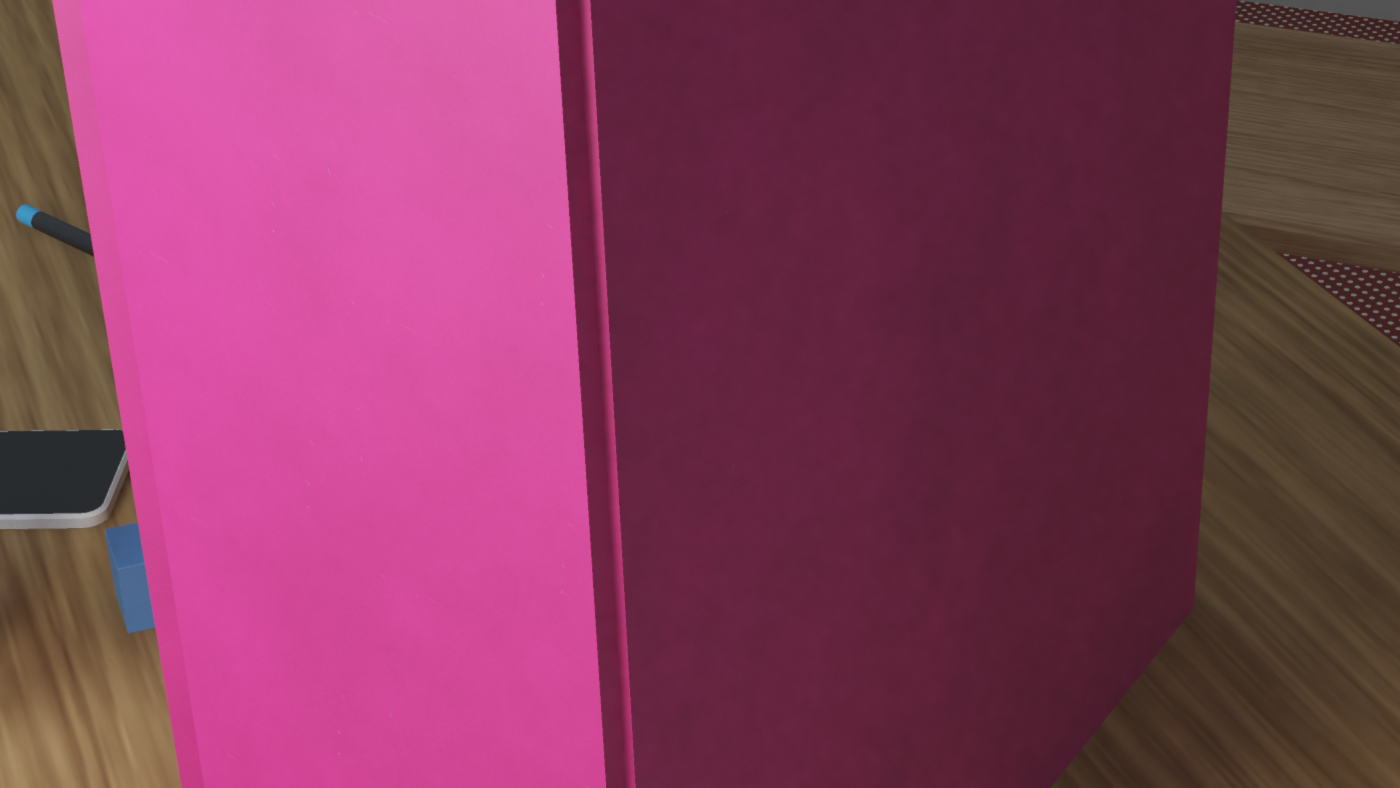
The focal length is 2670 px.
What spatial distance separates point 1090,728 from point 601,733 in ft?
1.240

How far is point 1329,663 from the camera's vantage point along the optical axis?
1.078m

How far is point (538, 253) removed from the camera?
64.1cm

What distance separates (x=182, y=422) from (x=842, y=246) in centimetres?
19.1

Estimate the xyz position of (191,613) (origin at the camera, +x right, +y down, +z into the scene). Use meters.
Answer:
(-0.148, 0.064, 0.780)

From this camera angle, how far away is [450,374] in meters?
0.677

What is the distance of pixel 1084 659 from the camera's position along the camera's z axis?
1.012m

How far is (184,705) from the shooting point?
31.99 inches

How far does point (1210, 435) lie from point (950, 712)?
37.1 centimetres

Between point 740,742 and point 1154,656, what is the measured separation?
1.174 feet

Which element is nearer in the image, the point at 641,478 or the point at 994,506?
the point at 641,478

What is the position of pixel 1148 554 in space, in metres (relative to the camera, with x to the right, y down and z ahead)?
(0.176, 0.063, 1.047)

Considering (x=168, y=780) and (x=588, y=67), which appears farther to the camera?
(x=168, y=780)

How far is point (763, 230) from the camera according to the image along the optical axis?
70.8 centimetres

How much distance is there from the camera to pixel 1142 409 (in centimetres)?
100.0

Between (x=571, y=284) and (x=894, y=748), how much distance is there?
0.288 meters

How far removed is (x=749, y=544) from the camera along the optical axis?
746 millimetres

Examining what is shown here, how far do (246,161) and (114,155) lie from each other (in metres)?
0.048

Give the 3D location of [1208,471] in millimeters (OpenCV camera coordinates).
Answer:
(230, 35, 1207)

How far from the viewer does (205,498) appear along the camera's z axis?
753mm

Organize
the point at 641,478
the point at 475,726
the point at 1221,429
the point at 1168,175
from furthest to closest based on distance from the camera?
1. the point at 1221,429
2. the point at 1168,175
3. the point at 475,726
4. the point at 641,478

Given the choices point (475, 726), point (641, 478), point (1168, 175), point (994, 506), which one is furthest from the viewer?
point (1168, 175)
